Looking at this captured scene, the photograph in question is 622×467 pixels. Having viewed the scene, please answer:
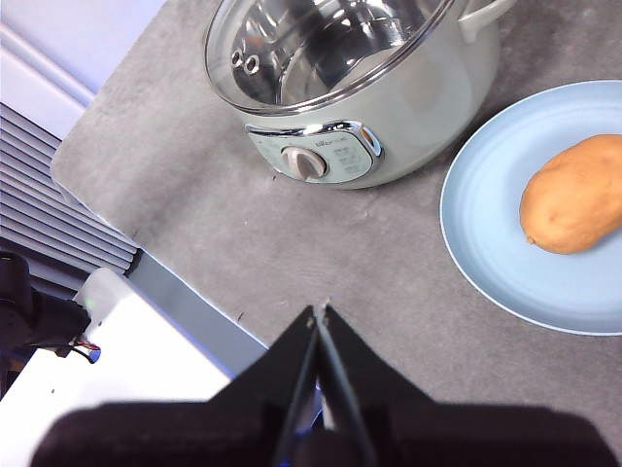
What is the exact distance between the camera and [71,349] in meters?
0.50

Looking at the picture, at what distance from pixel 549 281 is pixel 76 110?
138.9 cm

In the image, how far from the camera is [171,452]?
5.3 centimetres

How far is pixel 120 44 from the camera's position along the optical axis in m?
1.29

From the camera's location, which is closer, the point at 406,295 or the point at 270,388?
the point at 270,388

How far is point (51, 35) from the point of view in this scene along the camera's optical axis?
3.855ft

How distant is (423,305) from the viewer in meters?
0.36

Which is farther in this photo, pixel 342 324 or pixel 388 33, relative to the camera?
pixel 388 33

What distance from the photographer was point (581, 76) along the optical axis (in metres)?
0.38

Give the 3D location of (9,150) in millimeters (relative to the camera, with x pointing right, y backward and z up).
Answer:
(-861, -1222, 228)

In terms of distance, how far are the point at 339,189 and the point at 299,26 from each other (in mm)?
176

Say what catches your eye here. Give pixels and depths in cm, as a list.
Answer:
- plate (487, 253): 34.6 cm

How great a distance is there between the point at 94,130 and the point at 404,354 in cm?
62.5

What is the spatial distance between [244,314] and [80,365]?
0.738ft

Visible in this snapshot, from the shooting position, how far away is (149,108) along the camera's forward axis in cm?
66.8

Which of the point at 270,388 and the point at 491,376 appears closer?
the point at 270,388

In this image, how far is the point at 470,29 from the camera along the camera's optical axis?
0.31m

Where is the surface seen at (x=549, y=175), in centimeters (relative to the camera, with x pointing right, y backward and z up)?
(15.7, -29.9, 3.8)
